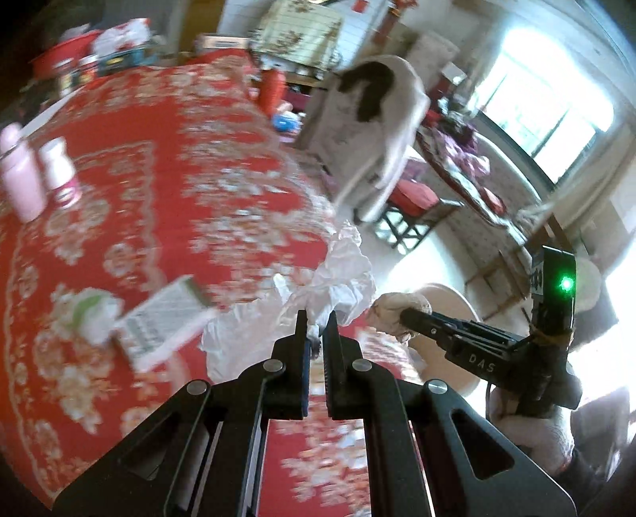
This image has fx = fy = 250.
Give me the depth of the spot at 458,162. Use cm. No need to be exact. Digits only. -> 210
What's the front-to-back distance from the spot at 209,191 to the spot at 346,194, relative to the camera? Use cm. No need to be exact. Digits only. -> 56
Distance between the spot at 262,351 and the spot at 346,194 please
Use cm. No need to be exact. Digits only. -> 84
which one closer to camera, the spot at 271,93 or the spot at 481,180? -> spot at 271,93
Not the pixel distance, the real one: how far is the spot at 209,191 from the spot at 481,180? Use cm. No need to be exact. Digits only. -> 293
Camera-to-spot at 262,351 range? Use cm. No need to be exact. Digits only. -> 13
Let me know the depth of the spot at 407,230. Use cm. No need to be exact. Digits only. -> 149
